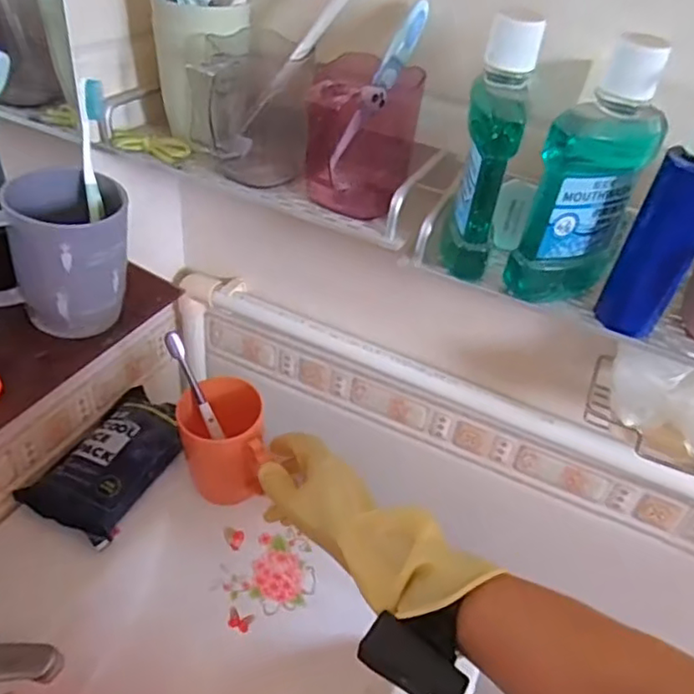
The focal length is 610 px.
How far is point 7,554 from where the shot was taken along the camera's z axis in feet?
1.846

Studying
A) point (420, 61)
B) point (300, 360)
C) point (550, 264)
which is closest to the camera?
point (550, 264)

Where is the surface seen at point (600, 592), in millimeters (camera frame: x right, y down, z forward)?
(300, 290, 723)

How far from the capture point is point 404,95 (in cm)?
46.1

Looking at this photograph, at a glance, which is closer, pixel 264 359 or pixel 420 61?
pixel 420 61

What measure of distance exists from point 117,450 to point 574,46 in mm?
546

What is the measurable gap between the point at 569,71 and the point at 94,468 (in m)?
0.547

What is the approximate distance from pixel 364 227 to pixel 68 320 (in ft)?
0.777

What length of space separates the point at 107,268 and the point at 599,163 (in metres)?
0.348

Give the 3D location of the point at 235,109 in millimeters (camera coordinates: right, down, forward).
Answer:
(-101, -214, 551)

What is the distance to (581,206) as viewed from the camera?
38.9cm

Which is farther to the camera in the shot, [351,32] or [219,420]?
[219,420]

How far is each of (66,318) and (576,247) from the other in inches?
14.74

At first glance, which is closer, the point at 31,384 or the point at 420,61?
the point at 31,384

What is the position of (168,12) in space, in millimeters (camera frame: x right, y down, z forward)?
(-139, -260, 476)

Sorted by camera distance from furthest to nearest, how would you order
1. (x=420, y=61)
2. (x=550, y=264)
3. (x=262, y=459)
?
(x=262, y=459)
(x=420, y=61)
(x=550, y=264)

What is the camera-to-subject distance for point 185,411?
1.977 feet

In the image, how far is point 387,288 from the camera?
2.072 ft

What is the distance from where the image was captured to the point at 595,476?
0.641 m

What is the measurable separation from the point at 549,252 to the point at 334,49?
25.6 cm

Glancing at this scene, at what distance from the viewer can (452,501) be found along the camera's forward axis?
31.21 inches

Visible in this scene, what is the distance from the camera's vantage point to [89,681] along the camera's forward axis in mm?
568

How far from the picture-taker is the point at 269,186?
1.715 feet
